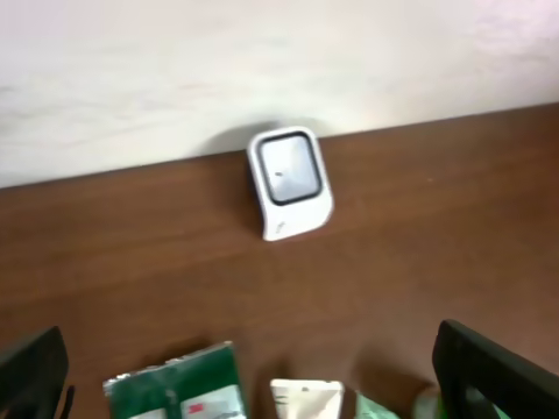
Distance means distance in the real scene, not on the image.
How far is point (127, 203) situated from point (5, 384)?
44.9 centimetres

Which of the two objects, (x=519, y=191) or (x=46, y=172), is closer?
(x=46, y=172)

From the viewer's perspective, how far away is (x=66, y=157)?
44.8 centimetres

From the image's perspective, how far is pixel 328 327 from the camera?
0.48m

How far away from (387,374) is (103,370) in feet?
1.10

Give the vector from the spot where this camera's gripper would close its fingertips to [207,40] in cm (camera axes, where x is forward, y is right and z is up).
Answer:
(25.1, -5.9, 19.1)

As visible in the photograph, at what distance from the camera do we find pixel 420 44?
447 mm

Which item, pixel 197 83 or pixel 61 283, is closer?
pixel 197 83

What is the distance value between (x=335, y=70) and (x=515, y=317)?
41.3 centimetres

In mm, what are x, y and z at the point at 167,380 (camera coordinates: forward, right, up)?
(403, -123, -187)

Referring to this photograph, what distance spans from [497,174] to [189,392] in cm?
56.6

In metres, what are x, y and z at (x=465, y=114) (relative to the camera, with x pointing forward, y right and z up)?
(0.664, 0.314, 0.161)

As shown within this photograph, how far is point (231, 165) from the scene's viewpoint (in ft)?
1.78

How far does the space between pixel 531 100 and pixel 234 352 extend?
657mm

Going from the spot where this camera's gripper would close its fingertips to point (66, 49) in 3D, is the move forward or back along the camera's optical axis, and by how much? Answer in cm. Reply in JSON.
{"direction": "forward", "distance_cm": 21.3}

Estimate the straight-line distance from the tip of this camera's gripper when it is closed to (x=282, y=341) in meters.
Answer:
0.39

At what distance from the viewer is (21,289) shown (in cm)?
42.2

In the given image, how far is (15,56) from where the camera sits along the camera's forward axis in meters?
0.30

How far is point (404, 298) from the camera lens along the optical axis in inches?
20.32

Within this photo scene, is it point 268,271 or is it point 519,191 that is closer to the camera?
point 268,271

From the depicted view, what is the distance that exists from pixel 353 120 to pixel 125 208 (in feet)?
1.15

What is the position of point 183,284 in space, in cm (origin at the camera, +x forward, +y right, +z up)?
(46.3, -12.0, -9.4)

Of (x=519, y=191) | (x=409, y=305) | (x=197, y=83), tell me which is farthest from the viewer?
(x=519, y=191)

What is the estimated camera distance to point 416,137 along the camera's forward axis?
62.9cm

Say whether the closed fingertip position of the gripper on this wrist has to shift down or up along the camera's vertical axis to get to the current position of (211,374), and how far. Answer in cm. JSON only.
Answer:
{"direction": "down", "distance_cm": 14.6}

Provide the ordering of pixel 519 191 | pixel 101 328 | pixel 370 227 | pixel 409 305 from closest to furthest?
pixel 101 328, pixel 409 305, pixel 370 227, pixel 519 191

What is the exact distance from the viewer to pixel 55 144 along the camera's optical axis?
16.46 inches
